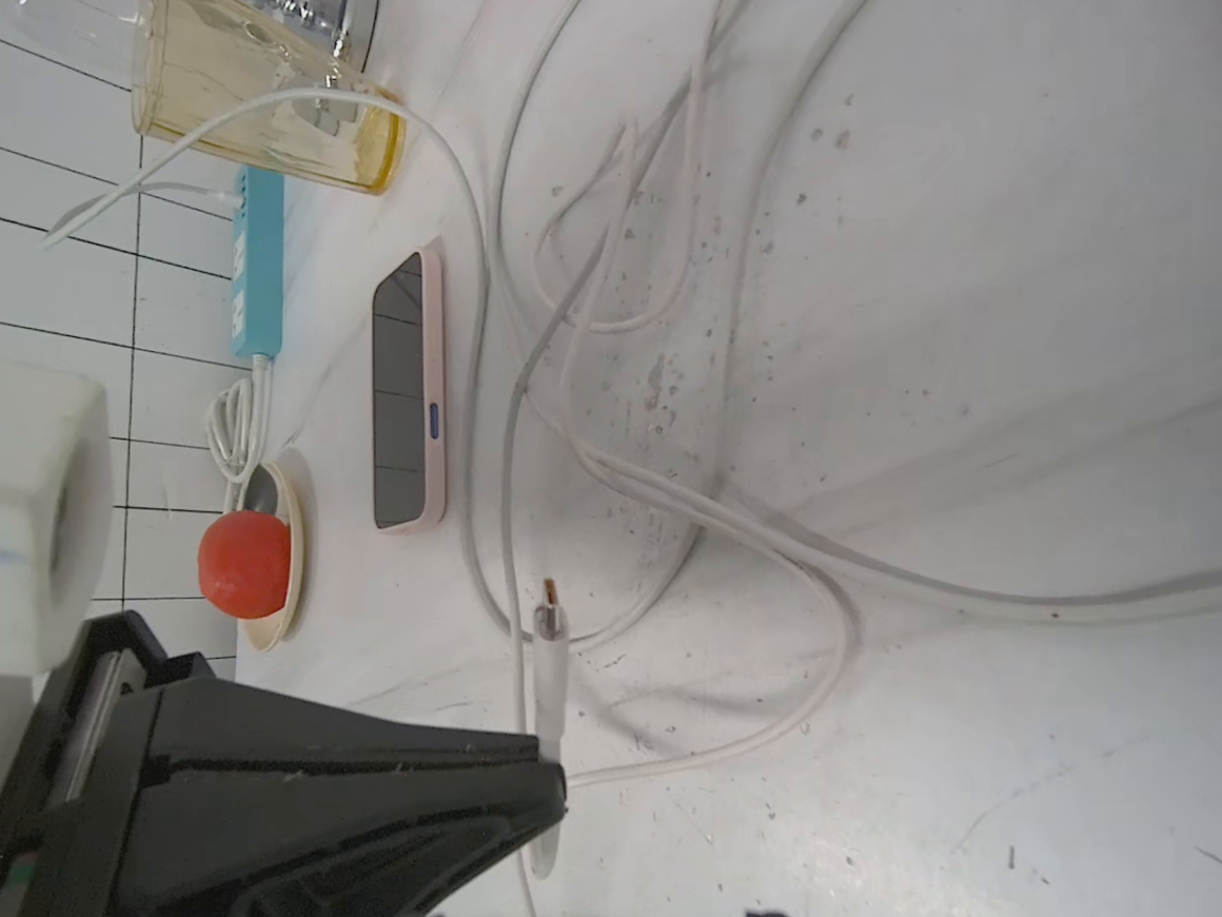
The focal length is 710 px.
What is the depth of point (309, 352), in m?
0.578
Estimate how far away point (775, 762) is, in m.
0.231
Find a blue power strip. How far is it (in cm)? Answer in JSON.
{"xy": [256, 223], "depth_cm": 63.2}
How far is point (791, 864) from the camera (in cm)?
22.5
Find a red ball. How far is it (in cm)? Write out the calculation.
Position in the image: (242, 553)
Opposite edges: (198, 564), (290, 564)
Size in the image = 290 - 198 = 92 px
Physical size ~ 6.7 cm
Depth = focal length * physical size / size in the image = 710 * 6.7 / 92 = 51.7 cm
